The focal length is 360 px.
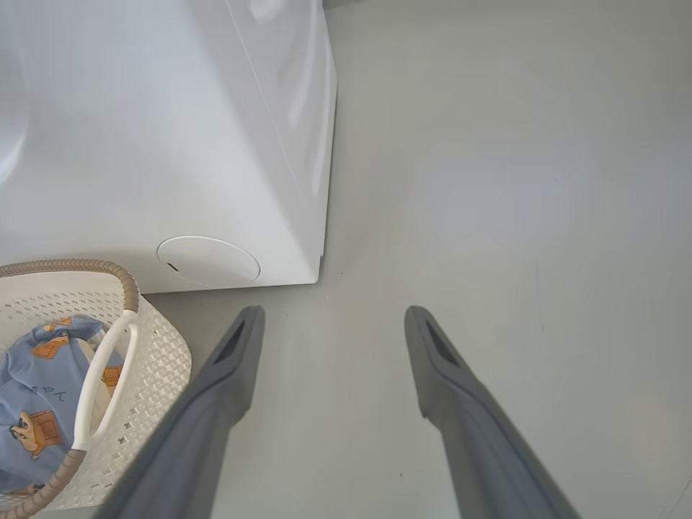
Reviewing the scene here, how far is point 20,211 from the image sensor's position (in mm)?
302

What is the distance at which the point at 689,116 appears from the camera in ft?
1.62

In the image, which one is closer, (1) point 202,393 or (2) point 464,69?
(1) point 202,393

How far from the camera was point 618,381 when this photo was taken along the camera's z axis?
0.33 meters

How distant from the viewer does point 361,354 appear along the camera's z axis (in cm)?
38.6

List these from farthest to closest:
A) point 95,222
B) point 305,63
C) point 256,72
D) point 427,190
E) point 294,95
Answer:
point 427,190
point 305,63
point 294,95
point 95,222
point 256,72

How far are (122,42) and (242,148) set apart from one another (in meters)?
0.09

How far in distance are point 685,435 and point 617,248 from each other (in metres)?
0.19

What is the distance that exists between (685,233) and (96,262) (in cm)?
62.8

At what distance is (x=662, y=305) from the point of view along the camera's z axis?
0.36 meters

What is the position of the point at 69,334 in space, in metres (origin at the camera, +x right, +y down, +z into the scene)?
(-0.335, 0.091, 0.405)

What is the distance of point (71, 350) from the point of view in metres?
0.38

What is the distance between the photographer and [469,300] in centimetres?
40.0

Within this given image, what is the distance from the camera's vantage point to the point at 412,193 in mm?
500

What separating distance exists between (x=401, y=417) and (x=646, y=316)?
0.853ft

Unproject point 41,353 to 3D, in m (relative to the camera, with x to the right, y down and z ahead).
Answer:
(-0.340, 0.105, 0.368)

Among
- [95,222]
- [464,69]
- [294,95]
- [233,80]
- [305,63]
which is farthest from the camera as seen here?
[464,69]

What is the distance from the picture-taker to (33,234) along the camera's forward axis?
0.34m

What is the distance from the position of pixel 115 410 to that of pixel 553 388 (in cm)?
37.8

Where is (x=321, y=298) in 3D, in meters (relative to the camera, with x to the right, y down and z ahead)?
(-0.031, 0.048, 0.431)

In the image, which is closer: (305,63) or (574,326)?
(574,326)

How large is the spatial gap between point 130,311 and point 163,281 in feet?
0.43

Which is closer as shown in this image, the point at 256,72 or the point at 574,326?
the point at 256,72
